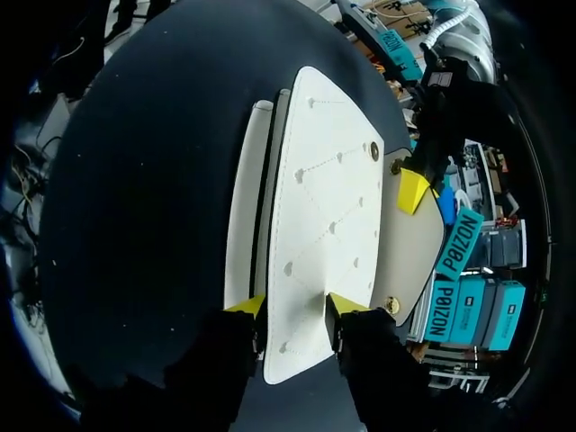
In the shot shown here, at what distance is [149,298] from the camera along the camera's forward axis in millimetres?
90

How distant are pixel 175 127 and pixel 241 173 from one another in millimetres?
66

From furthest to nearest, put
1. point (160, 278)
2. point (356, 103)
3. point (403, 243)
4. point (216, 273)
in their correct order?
point (356, 103)
point (403, 243)
point (216, 273)
point (160, 278)

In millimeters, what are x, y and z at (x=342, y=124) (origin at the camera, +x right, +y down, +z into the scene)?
(33, -71, 122)

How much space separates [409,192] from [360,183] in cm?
5.3

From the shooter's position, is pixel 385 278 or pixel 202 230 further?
pixel 385 278

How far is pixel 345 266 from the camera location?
13.1 cm

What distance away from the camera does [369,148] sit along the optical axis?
150mm

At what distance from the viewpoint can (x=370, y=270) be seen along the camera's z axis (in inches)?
6.19

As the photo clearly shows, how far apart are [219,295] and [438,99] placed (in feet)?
0.789

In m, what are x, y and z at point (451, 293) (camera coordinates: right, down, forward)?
(0.779, 0.357, 0.677)

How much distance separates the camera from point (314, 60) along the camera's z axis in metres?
0.219

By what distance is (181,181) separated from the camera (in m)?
0.112

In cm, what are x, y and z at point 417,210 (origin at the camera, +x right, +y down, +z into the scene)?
(10.9, -1.2, 14.9)

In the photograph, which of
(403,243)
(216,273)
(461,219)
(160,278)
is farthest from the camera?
(461,219)

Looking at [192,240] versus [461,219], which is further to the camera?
[461,219]

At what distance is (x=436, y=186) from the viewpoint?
146 mm

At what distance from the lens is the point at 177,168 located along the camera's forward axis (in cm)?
11.0

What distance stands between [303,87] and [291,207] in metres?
0.074

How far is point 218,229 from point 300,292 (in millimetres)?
72

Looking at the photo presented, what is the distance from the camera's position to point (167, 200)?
0.105m

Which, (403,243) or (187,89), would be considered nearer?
(187,89)
